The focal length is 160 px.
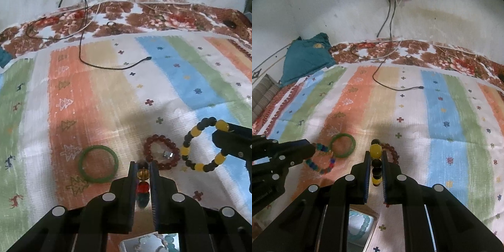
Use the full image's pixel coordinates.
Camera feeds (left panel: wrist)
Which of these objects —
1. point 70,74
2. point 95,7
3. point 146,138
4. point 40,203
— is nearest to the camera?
point 40,203

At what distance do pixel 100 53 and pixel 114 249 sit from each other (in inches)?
20.26

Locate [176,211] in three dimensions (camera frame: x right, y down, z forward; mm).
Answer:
(23, 41, 67)

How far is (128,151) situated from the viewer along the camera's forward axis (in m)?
0.300

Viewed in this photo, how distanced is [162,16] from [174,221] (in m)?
0.873

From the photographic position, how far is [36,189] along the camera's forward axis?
0.810 feet

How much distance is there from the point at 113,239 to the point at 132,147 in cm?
17.0

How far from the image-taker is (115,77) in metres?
0.419

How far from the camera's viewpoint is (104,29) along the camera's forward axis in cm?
59.9

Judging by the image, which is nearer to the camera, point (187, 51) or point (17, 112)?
point (17, 112)

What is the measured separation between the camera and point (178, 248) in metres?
0.193

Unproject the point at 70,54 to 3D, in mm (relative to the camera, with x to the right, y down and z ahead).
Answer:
(-189, -239, 485)

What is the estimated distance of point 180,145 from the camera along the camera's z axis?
306 mm

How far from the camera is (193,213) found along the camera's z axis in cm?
6.0

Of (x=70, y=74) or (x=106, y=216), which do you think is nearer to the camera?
(x=106, y=216)

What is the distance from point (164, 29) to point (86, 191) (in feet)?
2.338

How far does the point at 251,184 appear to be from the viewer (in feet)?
0.243
